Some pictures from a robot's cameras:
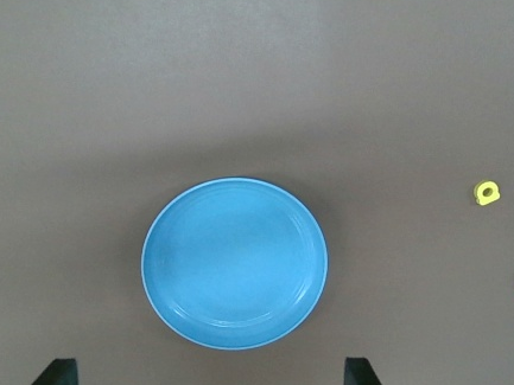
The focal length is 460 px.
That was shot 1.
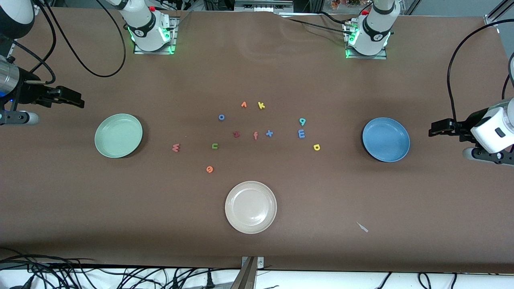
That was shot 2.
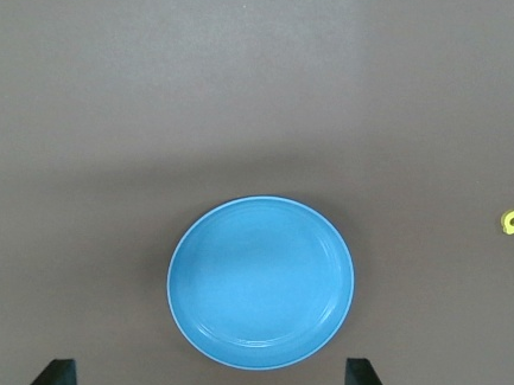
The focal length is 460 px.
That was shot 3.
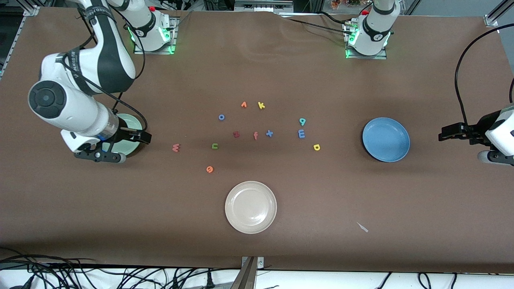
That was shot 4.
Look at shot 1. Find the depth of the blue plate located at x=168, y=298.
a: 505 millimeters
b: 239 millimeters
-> a
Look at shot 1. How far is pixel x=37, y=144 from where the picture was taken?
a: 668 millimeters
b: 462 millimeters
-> b
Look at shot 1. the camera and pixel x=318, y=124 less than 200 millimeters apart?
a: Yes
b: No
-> b
